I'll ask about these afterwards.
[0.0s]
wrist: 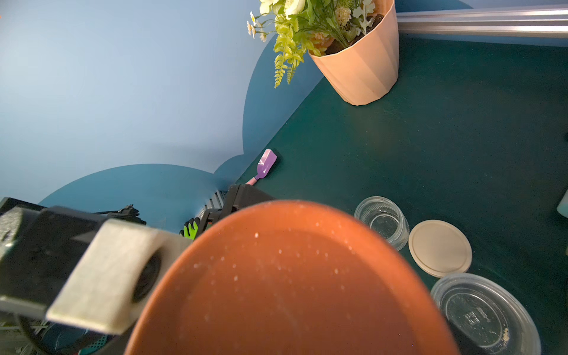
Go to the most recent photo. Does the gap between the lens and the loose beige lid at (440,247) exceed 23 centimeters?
yes
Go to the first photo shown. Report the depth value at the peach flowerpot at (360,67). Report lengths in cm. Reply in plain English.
42.7 centimeters or so.
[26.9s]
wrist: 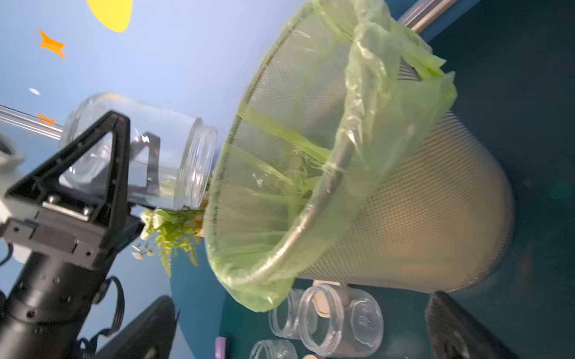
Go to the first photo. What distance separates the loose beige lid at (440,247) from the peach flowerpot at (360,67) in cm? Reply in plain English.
Estimated: 34.6 centimeters.
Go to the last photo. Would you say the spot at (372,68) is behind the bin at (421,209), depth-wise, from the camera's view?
no
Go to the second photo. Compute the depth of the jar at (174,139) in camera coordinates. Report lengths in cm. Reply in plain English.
About 20.9 centimeters.
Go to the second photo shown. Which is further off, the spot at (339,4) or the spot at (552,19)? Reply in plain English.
Looks like the spot at (552,19).
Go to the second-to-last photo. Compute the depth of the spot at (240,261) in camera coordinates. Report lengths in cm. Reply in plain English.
That's 6.0 centimeters.
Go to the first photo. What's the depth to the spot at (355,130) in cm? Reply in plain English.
Maybe 52.1 centimeters.
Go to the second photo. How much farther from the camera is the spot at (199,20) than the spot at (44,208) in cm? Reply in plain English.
The spot at (199,20) is farther by 30.4 centimeters.
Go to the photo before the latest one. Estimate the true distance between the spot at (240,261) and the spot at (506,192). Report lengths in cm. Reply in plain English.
Just about 42.8 centimeters.
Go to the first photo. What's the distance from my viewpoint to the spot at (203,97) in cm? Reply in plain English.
59.7 centimeters, roughly.
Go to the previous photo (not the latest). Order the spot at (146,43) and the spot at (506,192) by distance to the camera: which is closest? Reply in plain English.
The spot at (506,192) is the nearer one.
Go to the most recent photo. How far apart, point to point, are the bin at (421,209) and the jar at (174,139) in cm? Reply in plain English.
Around 20.7 centimeters, point to point.
